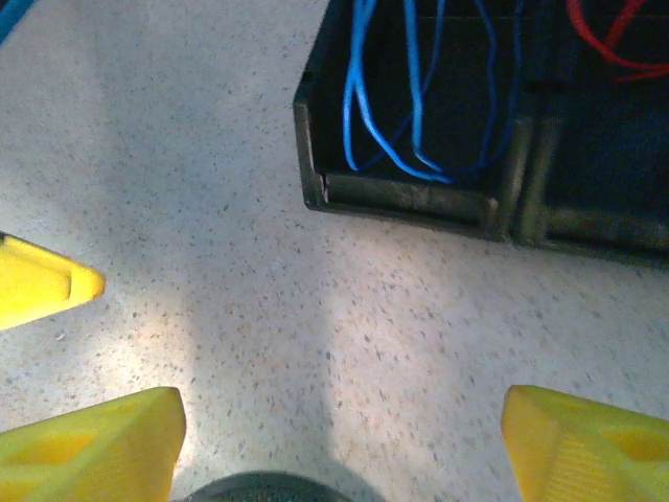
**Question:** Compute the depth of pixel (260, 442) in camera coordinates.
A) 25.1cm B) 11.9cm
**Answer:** A

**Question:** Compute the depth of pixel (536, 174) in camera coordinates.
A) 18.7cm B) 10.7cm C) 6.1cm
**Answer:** A

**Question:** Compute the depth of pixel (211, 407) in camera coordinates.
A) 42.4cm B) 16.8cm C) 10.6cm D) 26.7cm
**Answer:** D

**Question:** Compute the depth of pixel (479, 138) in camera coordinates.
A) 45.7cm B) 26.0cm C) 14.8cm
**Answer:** B

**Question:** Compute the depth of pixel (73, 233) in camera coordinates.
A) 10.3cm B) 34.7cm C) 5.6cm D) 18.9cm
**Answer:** B

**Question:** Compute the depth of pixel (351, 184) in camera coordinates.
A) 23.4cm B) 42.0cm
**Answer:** A

